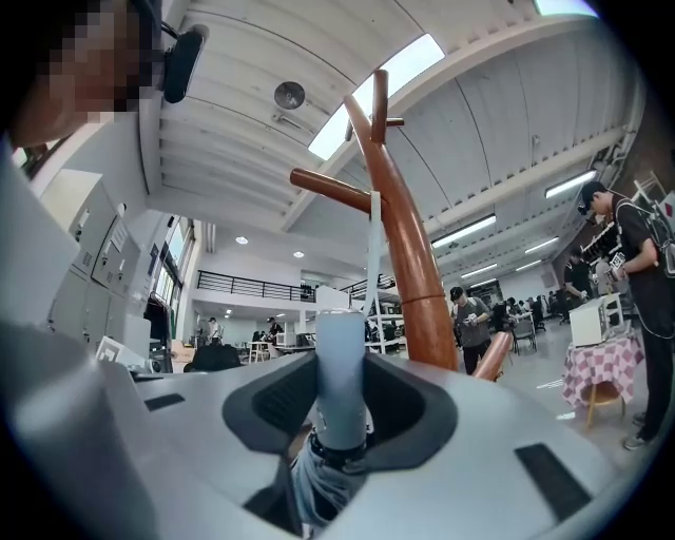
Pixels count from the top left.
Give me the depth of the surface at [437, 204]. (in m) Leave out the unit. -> 2.177
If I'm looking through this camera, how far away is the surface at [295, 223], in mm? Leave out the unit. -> 2516
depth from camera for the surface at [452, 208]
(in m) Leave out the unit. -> 2.222
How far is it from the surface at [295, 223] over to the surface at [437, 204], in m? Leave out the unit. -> 2.301
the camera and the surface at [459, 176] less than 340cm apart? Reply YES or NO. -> YES
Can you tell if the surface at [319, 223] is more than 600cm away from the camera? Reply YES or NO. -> NO
